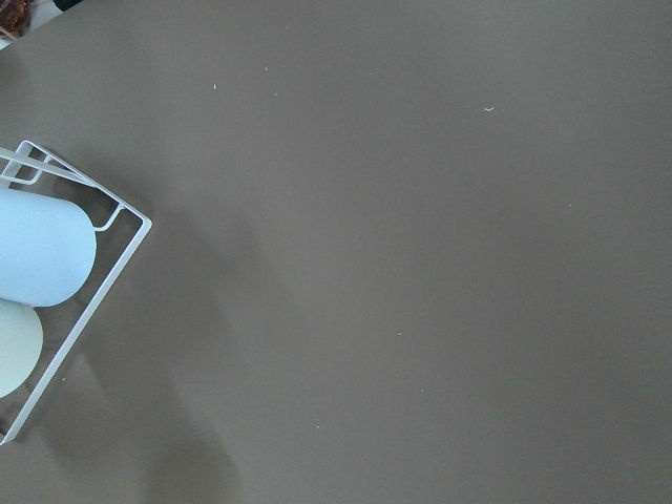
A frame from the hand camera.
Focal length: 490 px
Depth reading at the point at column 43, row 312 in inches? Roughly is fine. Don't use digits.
seventeen inches

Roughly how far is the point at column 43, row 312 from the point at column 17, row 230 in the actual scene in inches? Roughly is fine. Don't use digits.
six inches

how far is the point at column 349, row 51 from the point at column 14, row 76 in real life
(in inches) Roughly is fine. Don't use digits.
twelve inches

